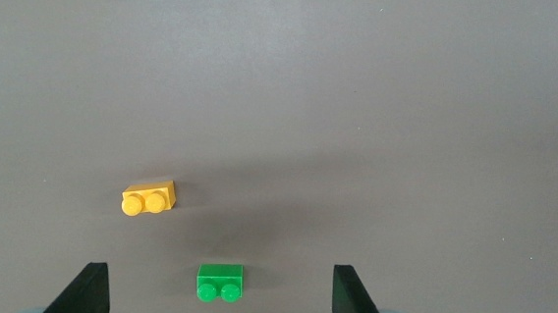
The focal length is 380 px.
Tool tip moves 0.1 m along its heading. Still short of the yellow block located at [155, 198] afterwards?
yes
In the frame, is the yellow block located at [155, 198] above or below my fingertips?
above
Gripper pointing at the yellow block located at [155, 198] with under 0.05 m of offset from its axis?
no
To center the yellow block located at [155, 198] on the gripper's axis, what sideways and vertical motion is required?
left: 0.109 m and down: 0.057 m
